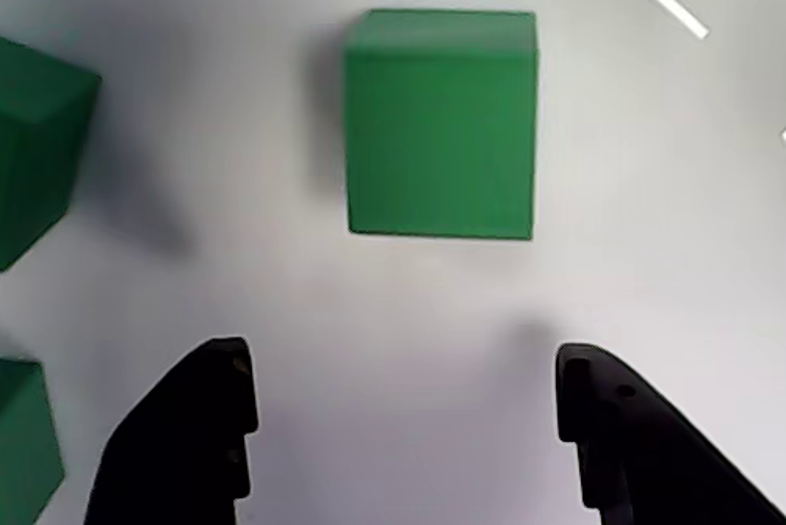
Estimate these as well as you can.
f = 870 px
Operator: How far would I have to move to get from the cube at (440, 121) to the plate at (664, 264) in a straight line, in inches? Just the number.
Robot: 1.7
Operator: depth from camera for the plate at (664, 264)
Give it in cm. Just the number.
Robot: 11.2
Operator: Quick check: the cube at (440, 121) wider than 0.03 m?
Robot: No
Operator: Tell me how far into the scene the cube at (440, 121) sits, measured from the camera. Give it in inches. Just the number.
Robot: 3.4
